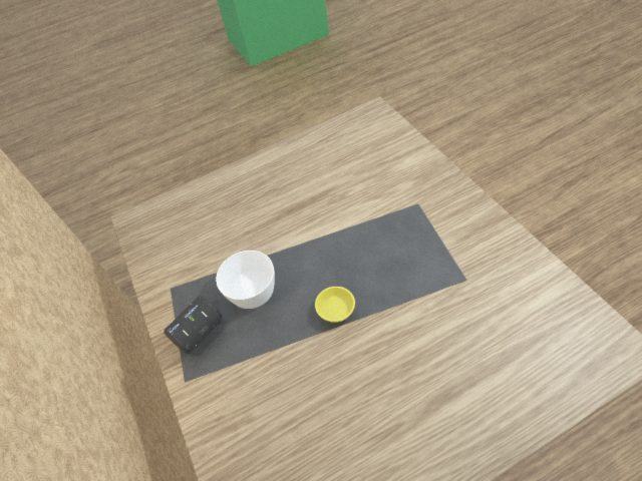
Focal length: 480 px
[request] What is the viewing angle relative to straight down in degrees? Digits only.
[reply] 38
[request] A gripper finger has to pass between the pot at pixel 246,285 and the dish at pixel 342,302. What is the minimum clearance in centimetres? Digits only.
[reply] 10.6
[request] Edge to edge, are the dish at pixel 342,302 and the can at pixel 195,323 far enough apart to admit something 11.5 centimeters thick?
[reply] Yes.
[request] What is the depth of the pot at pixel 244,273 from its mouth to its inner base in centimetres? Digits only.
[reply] 6.3
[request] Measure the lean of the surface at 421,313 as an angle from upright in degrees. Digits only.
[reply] 90
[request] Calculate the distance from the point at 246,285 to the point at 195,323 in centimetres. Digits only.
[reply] 16.7
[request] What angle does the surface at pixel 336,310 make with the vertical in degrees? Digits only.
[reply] 90
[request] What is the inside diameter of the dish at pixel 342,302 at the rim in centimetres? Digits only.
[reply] 8.2
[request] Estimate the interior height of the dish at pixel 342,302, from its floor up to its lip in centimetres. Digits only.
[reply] 2.1
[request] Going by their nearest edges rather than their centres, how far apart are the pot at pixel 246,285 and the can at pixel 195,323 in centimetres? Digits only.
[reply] 3.2
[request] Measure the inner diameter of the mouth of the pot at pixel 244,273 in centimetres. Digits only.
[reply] 13.1
